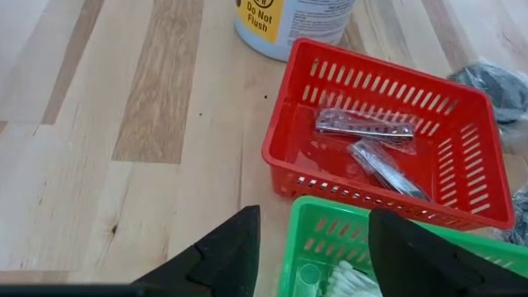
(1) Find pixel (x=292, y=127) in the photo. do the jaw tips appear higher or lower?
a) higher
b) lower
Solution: b
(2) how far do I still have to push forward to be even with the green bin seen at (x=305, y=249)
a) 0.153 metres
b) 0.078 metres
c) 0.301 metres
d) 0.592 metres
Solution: b
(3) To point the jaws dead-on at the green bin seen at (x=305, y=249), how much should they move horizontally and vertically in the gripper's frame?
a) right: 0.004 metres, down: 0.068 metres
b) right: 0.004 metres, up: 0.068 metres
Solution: a
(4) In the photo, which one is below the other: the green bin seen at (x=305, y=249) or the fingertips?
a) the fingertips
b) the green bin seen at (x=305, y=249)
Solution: b
